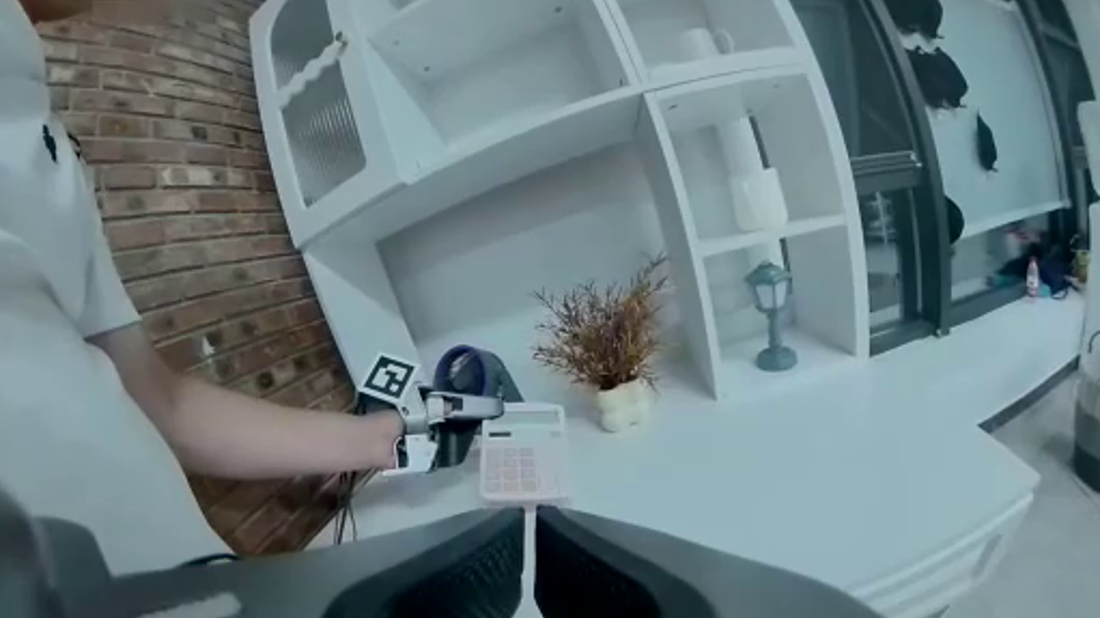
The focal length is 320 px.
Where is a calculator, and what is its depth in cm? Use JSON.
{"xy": [526, 442], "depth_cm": 43.6}
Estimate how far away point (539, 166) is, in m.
0.649
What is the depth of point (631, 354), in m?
0.478
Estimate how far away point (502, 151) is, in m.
0.500
